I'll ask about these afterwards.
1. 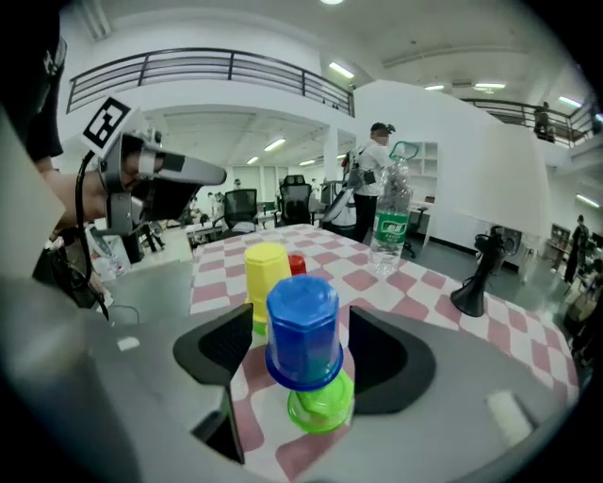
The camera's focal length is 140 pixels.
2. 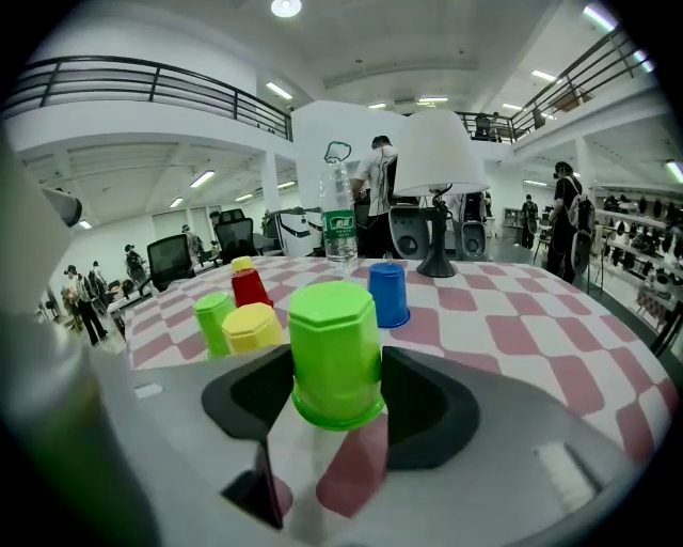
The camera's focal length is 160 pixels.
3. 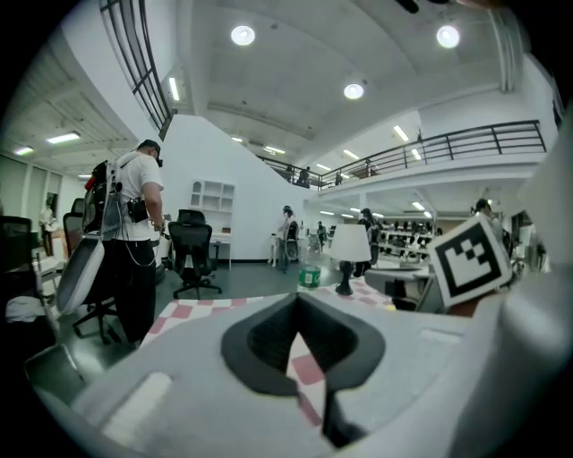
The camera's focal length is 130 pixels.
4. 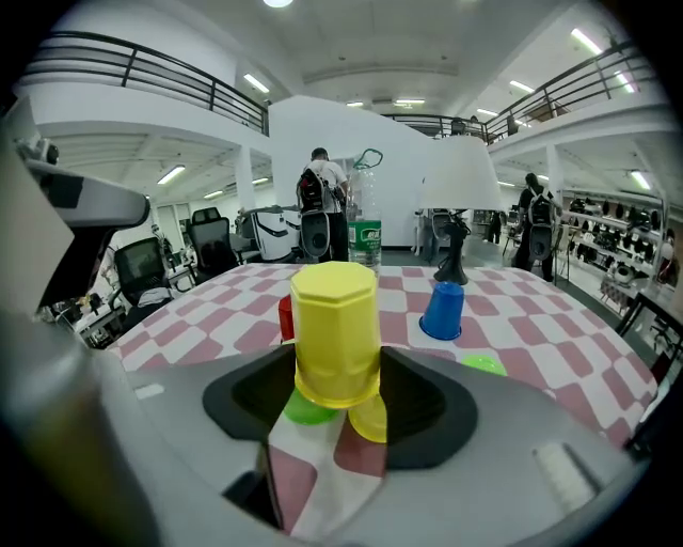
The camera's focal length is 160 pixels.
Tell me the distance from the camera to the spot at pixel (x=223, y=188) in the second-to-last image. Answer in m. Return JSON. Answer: {"value_m": 2.59}
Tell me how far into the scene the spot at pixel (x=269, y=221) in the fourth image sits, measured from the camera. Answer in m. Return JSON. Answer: {"value_m": 2.19}
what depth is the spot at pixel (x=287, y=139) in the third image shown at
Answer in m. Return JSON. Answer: {"value_m": 6.17}
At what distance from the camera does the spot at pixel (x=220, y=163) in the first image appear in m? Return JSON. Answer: {"value_m": 4.56}
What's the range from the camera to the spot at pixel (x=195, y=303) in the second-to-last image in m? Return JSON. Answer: {"value_m": 0.38}
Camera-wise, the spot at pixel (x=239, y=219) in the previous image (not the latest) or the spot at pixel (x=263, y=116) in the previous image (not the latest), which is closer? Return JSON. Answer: {"value": "spot at pixel (x=239, y=219) in the previous image (not the latest)"}
